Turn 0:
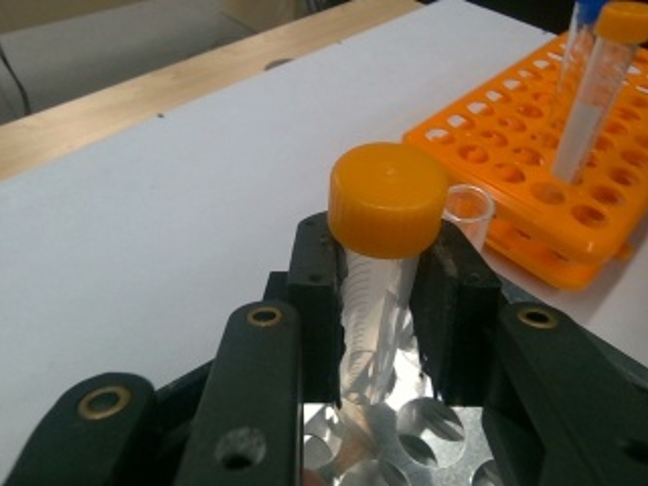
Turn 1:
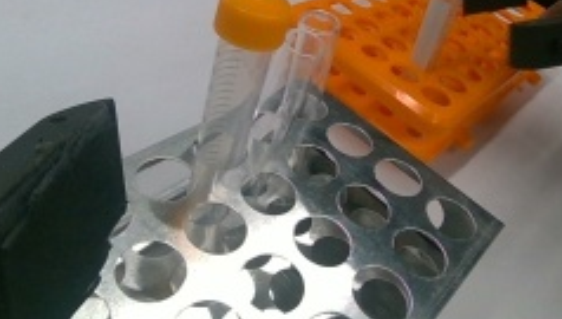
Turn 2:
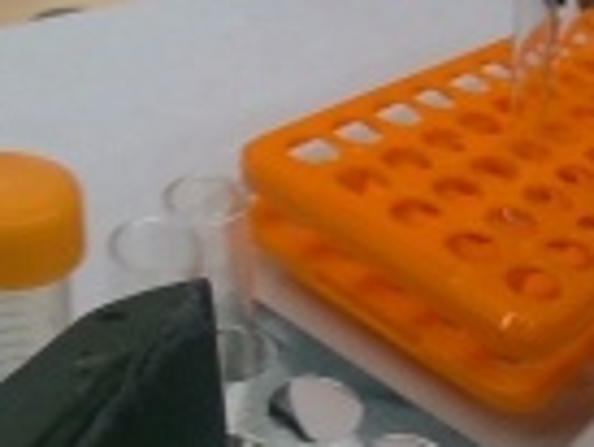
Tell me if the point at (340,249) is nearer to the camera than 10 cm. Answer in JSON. {"answer": false}
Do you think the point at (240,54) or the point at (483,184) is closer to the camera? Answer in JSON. {"answer": "point at (483,184)"}
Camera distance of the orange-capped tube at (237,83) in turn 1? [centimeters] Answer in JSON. {"answer_cm": 15.3}
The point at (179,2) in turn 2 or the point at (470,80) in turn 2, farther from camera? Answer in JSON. {"answer": "point at (179,2) in turn 2"}
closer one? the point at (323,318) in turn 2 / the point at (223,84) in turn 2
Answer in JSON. {"answer": "point at (323,318) in turn 2"}
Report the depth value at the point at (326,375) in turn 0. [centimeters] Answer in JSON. {"answer_cm": 8.1}
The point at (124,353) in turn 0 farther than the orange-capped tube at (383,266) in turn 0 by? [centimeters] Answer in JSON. {"answer_cm": 12.2}
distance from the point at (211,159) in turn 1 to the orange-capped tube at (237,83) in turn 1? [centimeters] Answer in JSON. {"answer_cm": 3.1}
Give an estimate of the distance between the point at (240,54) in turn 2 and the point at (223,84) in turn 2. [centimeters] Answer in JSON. {"answer_cm": 3.2}
